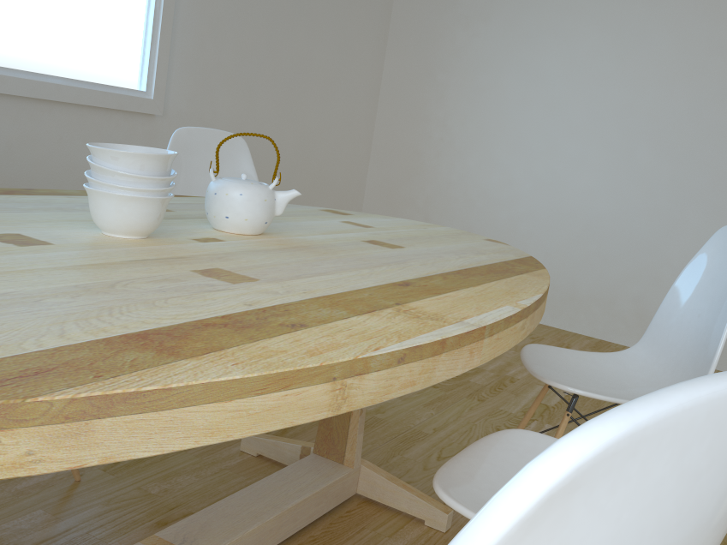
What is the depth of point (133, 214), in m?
1.32
